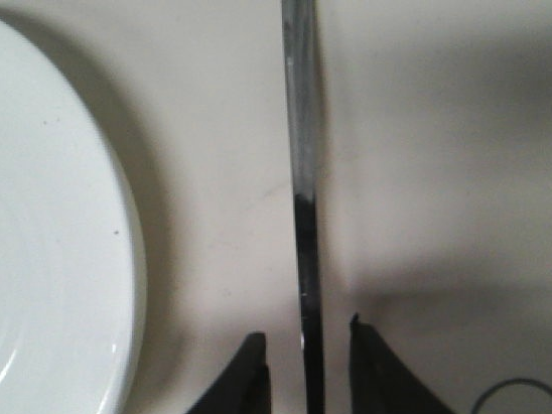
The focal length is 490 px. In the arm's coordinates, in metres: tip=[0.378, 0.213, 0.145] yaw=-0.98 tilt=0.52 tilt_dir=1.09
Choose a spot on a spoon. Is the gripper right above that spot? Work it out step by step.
Spoon: pixel (302, 91)
Going straight down, the gripper lands at: (335, 351)
Gap right in the picture ≈ -0.007 m
Gap up in the picture ≈ 0.074 m
Picture right, in the arm's axes = (cos(yaw), sin(yaw)) = (cos(-0.98), sin(-0.98)) = (0.557, -0.830)
Picture up, in the arm's axes = (-sin(yaw), cos(yaw)) = (0.830, 0.557)
Move = gap right * picture right + gap up * picture up = -0.007 * (0.557, -0.830) + 0.074 * (0.830, 0.557) = (0.058, 0.047) m
New position = tip + move = (0.378, 0.213) + (0.058, 0.047) = (0.436, 0.260) m
Length of the move = sqrt(0.058^2 + 0.047^2) = 0.075 m
Lined up (within 0.02 m)? 0.075 >= 0.02, so no
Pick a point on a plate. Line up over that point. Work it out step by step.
Plate: pixel (63, 284)
Going straight down, the gripper lands at: (335, 351)
Gap right in the picture ≈ -0.085 m
Gap up in the picture ≈ 0.021 m
Picture right, in the arm's axes = (cos(yaw), sin(yaw)) = (cos(-0.98), sin(-0.98)) = (0.557, -0.830)
Picture up, in the arm's axes = (-sin(yaw), cos(yaw)) = (0.830, 0.557)
Move = gap right * picture right + gap up * picture up = -0.085 * (0.557, -0.830) + 0.021 * (0.830, 0.557) = (-0.030, 0.082) m
New position = tip + move = (0.378, 0.213) + (-0.030, 0.082) = (0.348, 0.295) m
Length of the move = sqrt((-0.030)^2 + 0.082^2) = 0.087 m
Lined up already (within 0.02 m)? 0.087 >= 0.02, so no
